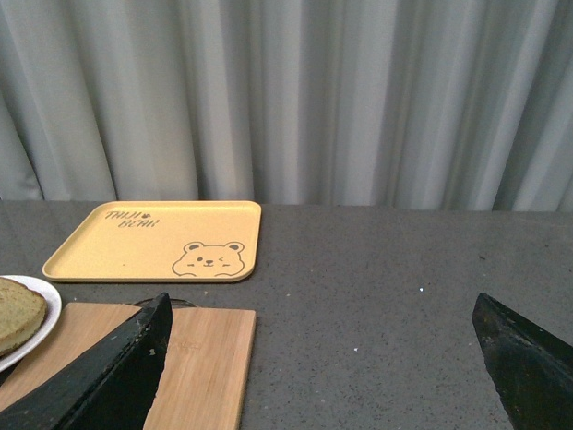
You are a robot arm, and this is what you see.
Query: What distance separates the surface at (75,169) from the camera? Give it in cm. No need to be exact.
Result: Approximately 69 cm.
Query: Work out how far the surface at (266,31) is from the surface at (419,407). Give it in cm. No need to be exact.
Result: It comes to 58 cm.
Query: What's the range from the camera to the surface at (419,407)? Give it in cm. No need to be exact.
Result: 35 cm from the camera.
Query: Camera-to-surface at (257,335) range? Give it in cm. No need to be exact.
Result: That's 43 cm.
